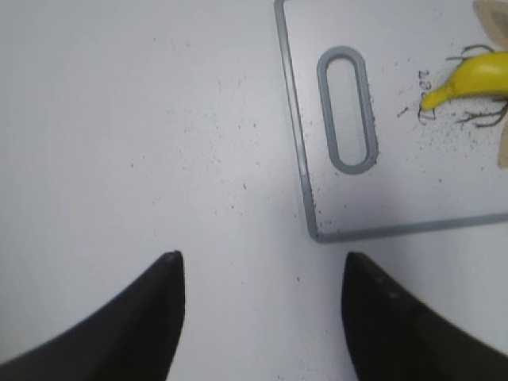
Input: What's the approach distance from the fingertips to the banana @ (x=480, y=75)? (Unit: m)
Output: The banana @ (x=480, y=75) is 0.201 metres ahead.
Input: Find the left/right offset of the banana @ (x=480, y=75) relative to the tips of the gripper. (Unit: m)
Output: 0.164 metres right, more or less.
